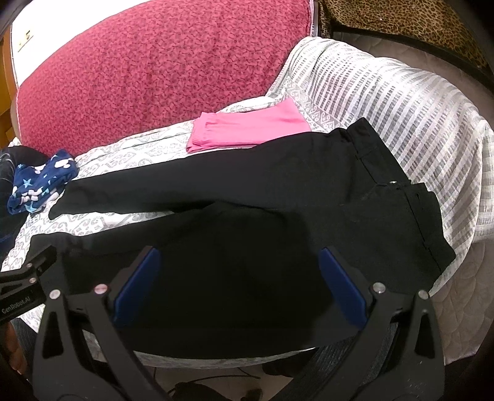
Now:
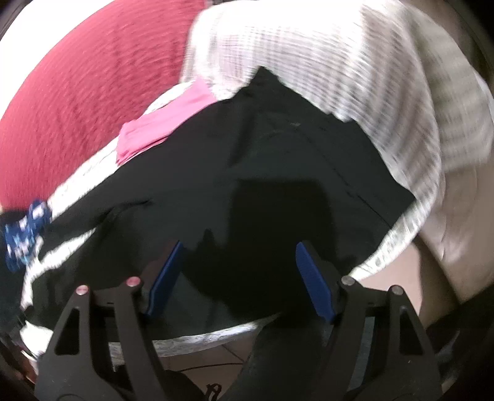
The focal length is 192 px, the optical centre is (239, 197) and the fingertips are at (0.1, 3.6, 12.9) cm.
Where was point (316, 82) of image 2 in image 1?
[410, 153]
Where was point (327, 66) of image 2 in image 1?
[424, 145]
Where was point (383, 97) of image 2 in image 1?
[453, 181]
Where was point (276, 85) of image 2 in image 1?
[378, 142]
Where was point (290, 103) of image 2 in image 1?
[387, 162]
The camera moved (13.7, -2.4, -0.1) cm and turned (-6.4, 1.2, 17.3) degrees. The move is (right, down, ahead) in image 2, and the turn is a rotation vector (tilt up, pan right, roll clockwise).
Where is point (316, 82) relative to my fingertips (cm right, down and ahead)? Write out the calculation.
In image 1: (410, 153)
Lens distortion: too large to triangulate
Estimated depth ≈ 21.0 cm
Right of the camera ≈ 10.4 cm
Down from the camera ≈ -15.7 cm
Offset = (right, down, depth) − fingertips = (10.4, -15.7, 21.0) − (0.1, 3.6, 12.9) = (10.3, -19.3, 8.1) cm
Between the fingers? no
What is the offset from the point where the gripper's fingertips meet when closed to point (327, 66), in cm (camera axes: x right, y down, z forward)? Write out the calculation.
In image 1: (424, 145)
Lens distortion: too large to triangulate
Estimated depth ≈ 17.8 cm
Right of the camera ≈ 10.9 cm
Down from the camera ≈ -16.5 cm
Offset = (right, down, depth) − fingertips = (10.9, -16.5, 17.8) − (0.1, 3.6, 12.9) = (10.8, -20.1, 4.9) cm
Between the fingers? no
